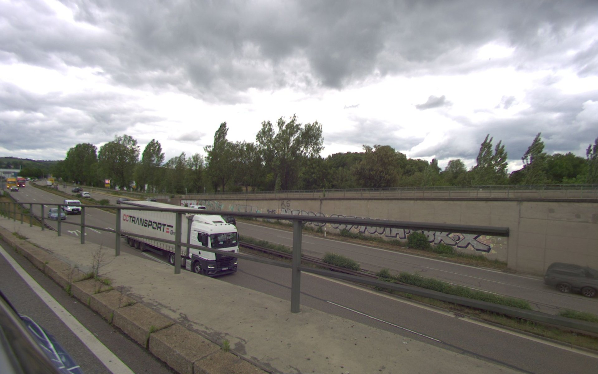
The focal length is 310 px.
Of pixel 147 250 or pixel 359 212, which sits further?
pixel 359 212

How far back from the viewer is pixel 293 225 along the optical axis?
148 feet

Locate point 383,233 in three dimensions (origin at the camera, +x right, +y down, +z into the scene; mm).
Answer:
(10314, 5322, 35900)

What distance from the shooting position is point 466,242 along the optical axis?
30193 millimetres

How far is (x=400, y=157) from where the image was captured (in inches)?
1833

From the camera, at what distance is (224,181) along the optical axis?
76.5 meters

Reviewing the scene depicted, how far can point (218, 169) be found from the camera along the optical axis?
67990mm

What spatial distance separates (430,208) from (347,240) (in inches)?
400

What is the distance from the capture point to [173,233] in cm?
2325

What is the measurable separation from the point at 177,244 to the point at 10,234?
41.2 ft

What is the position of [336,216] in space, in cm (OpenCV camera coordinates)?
(545, 383, 4018)

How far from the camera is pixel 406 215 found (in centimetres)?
3406

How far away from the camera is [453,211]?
30944 millimetres

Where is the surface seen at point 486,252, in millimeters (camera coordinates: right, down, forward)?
(17968, 6078, 29035)

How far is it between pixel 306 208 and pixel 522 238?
24.7m

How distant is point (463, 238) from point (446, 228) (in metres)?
1.73

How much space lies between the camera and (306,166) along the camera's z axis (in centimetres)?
6699

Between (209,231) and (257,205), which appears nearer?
(209,231)

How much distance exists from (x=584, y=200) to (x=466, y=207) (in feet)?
27.8

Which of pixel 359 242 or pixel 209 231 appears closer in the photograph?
pixel 209 231

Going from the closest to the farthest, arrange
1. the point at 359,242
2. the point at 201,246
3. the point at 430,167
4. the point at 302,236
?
the point at 201,246 → the point at 359,242 → the point at 302,236 → the point at 430,167

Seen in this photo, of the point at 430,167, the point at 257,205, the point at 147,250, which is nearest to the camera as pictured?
the point at 147,250

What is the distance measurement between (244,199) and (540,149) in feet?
135
